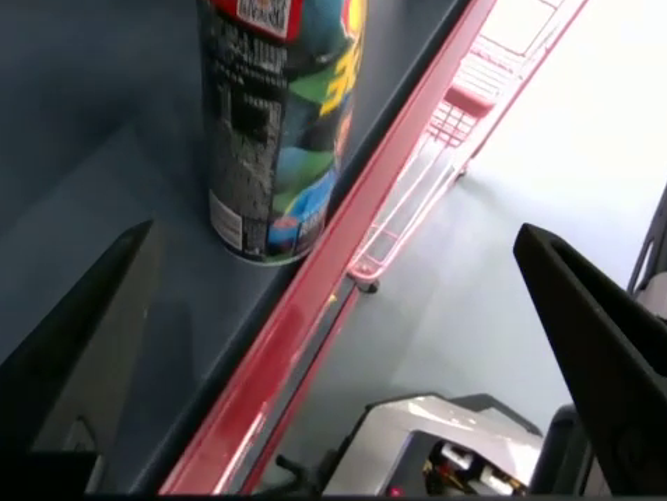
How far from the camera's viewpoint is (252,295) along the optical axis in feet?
0.784

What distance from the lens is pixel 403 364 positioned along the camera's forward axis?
1.222 metres

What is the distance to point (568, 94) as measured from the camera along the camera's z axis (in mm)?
1840

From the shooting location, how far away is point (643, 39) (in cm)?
191.4

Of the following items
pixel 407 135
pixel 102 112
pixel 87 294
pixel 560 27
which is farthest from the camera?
pixel 560 27

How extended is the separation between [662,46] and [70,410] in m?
2.415

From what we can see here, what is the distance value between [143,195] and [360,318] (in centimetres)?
102.4

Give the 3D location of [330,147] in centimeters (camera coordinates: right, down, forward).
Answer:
(-0.1, -4.0, 17.8)

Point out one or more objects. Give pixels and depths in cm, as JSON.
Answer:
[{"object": "can", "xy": [278, 125], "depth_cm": 15.2}]

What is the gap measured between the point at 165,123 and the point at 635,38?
2.237 m

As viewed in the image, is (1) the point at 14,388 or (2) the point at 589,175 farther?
(2) the point at 589,175

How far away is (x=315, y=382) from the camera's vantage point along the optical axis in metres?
1.130

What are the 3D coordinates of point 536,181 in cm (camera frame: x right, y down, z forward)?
(70.6, -24.1, 164.2)

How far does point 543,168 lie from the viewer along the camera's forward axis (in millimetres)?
1676

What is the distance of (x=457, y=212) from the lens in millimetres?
1519

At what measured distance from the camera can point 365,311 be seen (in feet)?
4.121

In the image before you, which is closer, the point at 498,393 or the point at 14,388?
the point at 14,388

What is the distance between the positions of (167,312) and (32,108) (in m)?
0.164
